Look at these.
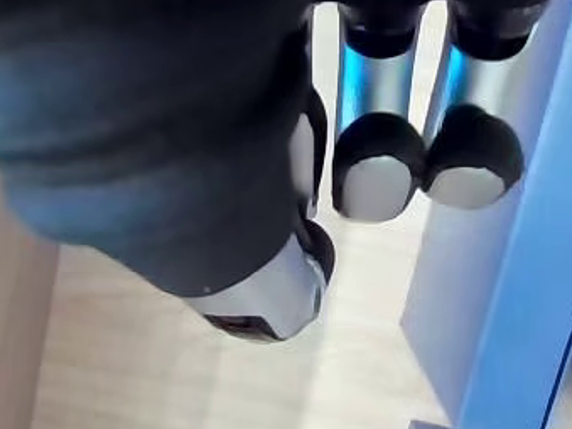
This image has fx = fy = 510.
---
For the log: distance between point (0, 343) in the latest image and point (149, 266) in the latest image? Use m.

0.372m.

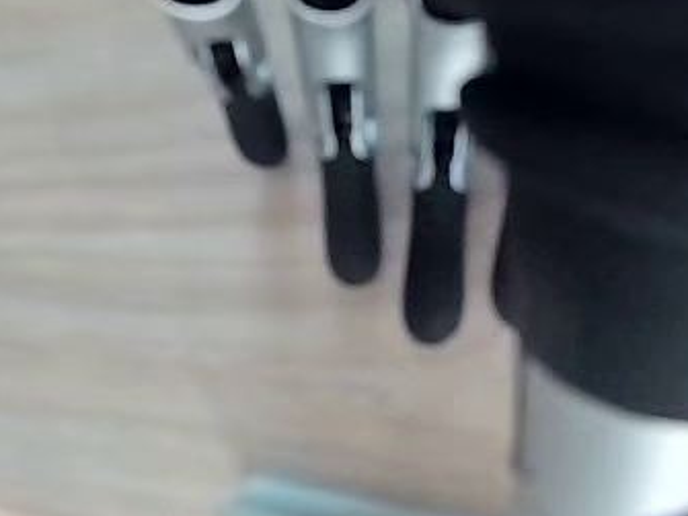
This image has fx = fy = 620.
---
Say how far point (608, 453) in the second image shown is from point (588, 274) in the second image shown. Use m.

0.024m.

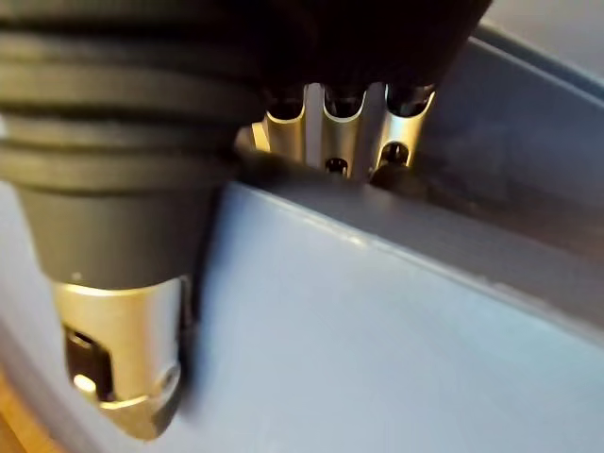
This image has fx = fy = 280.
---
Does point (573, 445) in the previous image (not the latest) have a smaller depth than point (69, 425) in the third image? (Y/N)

Y.

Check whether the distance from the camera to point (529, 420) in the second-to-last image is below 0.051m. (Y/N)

N.

